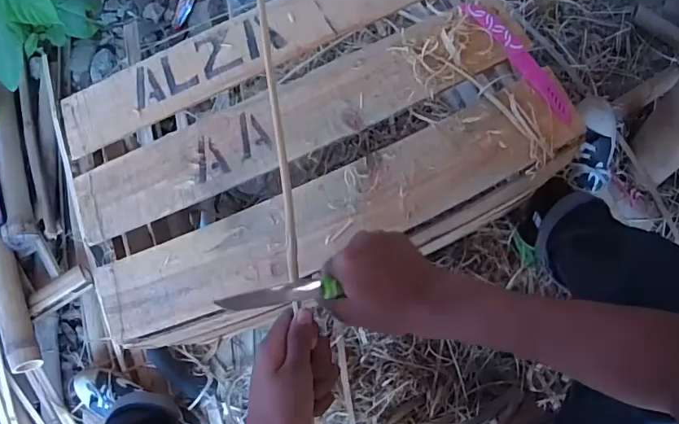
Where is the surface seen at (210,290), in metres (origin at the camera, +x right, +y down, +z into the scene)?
(-0.137, 0.088, 0.532)

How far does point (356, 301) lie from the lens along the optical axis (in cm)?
40.3

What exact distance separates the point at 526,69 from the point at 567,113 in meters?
0.07

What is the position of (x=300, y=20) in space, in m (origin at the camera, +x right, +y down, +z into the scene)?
(-0.044, -0.239, 0.594)

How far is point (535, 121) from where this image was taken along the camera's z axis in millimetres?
521

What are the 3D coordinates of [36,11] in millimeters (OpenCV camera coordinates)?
(-605, -396, 813)

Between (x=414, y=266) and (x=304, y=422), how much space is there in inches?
5.83

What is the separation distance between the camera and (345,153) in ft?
2.92

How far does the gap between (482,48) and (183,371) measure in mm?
725

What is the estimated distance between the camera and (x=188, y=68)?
1.937 feet

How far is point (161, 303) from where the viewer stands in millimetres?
529

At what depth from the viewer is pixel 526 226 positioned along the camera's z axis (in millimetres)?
797

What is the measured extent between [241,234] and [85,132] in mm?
251

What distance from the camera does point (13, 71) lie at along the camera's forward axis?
2.855 ft

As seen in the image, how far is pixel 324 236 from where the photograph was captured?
533 millimetres

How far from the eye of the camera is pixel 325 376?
39.1cm
